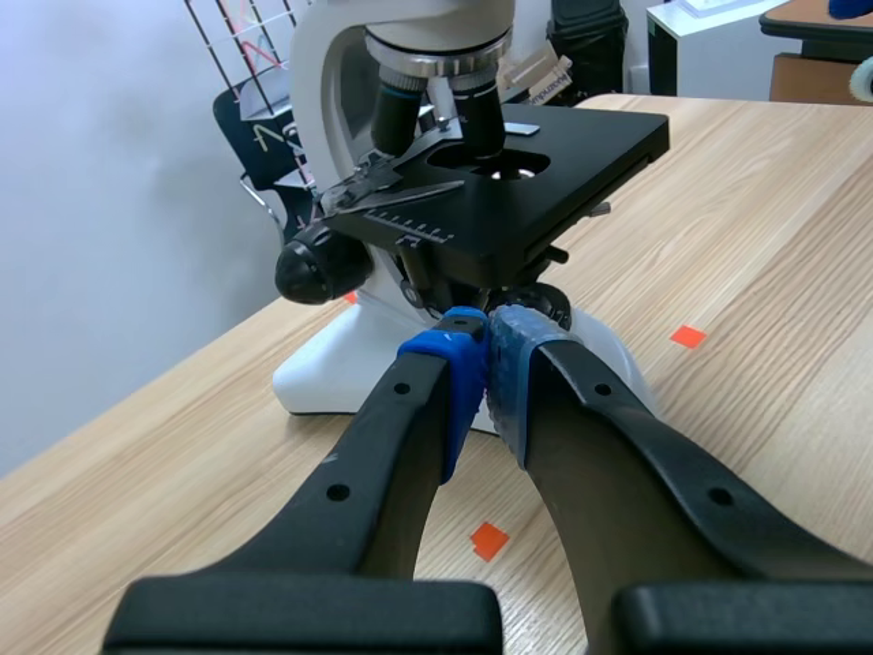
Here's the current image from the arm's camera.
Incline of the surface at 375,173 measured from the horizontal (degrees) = 7
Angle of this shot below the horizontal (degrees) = 38
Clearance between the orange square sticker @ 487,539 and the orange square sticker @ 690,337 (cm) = 19
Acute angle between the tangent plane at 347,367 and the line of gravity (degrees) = 61
